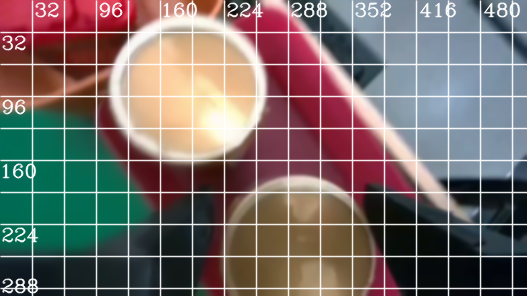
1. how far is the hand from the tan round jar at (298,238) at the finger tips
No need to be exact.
2 centimeters.
